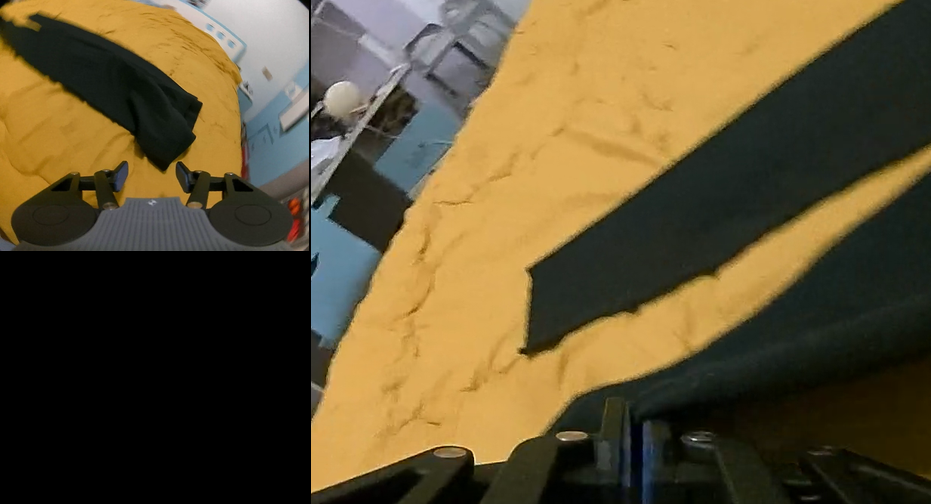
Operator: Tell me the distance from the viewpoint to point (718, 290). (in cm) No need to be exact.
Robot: About 29 centimeters
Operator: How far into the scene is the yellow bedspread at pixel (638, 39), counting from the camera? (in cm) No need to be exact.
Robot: About 70 centimeters
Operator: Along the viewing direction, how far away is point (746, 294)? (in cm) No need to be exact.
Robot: About 27 centimeters
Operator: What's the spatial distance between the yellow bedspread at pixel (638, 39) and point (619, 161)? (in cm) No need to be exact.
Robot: About 27 centimeters
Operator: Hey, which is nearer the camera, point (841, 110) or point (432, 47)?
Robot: Point (841, 110)
